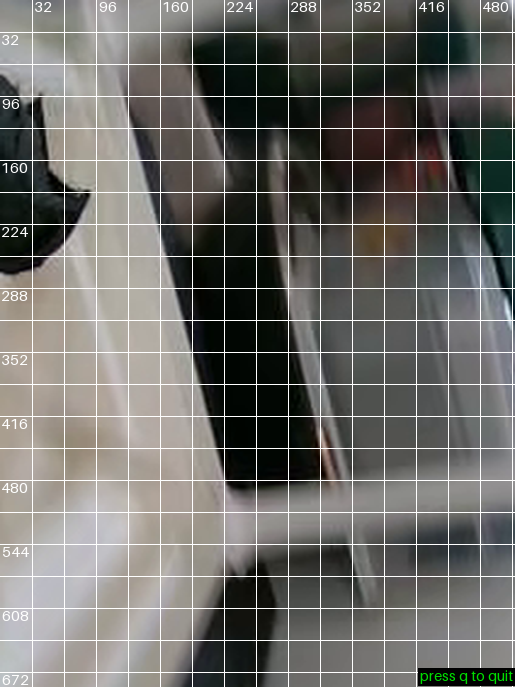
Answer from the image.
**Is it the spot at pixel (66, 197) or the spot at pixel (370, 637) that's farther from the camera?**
the spot at pixel (370, 637)

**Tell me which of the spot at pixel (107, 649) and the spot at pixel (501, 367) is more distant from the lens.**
the spot at pixel (501, 367)

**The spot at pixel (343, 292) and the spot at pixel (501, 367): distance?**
about 5.2 inches

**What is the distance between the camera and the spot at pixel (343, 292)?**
about 31.3 inches

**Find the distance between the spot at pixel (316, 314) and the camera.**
about 30.9 inches

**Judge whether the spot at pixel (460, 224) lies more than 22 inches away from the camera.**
yes

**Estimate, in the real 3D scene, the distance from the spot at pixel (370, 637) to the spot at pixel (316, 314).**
about 10.4 inches

